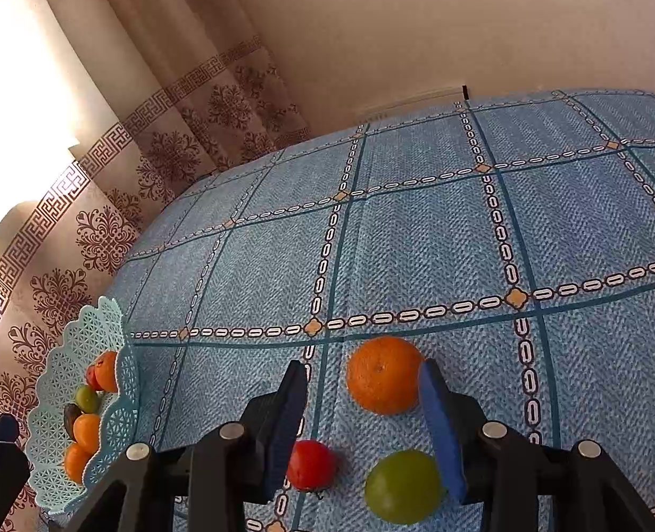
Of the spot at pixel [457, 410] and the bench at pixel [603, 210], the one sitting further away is the bench at pixel [603, 210].
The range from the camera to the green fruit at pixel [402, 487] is 10 centimetres.
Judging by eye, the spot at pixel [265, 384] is 20 centimetres from the camera.
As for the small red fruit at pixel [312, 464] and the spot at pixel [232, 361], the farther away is the spot at pixel [232, 361].
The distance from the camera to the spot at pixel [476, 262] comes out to 19 centimetres.
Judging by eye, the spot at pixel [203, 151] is 66 centimetres from the camera.
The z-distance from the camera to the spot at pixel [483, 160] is 25 centimetres.
